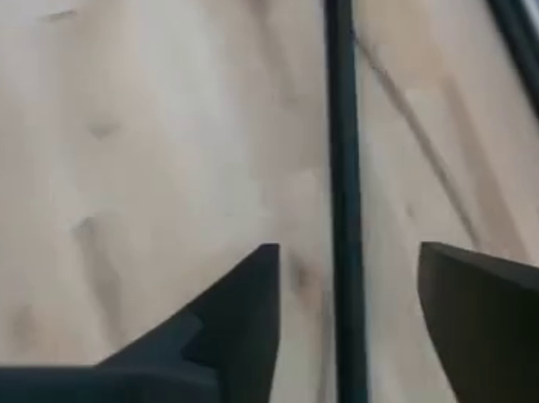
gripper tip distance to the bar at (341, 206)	26.0 centimeters
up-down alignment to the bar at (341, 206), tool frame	down 9.4 centimeters
